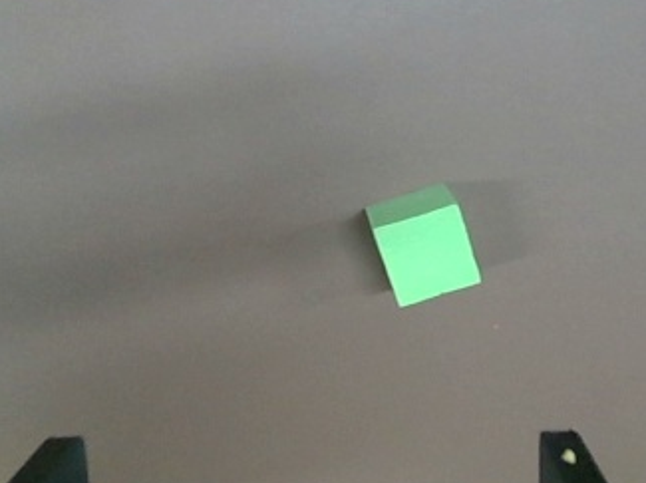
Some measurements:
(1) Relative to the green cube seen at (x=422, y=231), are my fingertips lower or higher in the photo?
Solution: lower
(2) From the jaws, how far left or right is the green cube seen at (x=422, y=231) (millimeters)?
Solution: 52 mm right
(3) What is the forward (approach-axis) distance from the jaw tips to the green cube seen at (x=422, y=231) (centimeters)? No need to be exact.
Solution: about 35 cm
